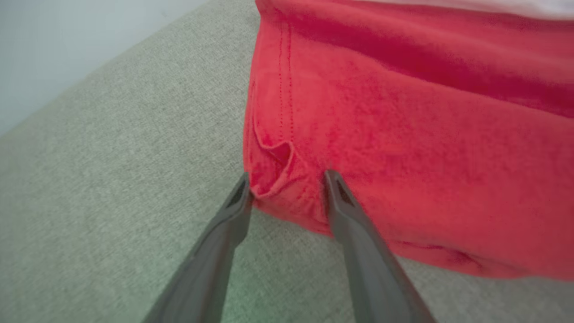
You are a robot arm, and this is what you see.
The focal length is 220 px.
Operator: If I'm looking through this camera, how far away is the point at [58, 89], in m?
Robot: 0.143 metres
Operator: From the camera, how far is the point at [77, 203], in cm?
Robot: 10.7 centimetres
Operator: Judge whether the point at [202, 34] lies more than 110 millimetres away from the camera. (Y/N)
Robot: Y
